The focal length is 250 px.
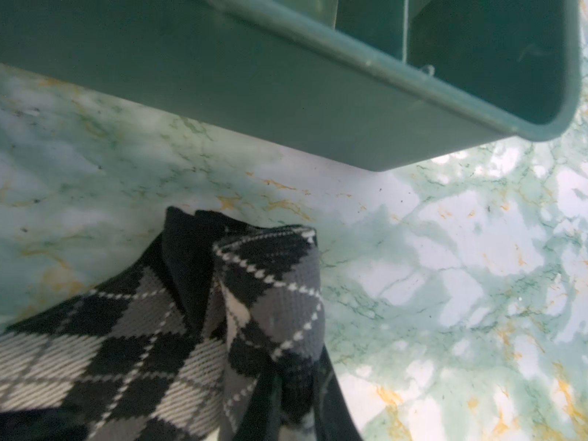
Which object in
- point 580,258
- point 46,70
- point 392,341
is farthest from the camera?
point 580,258

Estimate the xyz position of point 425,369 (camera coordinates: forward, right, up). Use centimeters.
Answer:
(16.0, 8.4, -8.9)

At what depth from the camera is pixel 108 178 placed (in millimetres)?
110

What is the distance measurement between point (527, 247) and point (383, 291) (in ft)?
0.475

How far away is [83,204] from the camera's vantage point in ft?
0.349

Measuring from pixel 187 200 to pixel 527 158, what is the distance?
27.0cm

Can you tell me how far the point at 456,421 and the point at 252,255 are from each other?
18.7 cm

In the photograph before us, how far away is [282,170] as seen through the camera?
0.450 ft

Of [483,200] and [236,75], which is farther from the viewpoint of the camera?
[483,200]

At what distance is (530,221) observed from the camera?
8.11 inches

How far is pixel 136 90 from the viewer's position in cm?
10.1

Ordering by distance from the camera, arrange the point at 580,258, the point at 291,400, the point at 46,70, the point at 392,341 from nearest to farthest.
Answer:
the point at 291,400, the point at 46,70, the point at 392,341, the point at 580,258

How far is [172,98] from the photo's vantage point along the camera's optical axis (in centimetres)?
10.2

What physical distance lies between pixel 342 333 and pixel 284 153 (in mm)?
102

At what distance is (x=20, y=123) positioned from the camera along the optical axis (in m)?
0.101

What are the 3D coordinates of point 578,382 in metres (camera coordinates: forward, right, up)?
(0.212, 0.240, -0.129)

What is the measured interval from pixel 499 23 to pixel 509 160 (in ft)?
0.415

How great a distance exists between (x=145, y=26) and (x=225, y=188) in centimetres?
7.2

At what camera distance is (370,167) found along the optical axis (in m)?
0.146

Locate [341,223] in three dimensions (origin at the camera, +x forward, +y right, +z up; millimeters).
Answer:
(148, 29, -1)

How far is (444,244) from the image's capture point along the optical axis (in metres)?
0.173

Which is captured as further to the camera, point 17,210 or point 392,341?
point 392,341
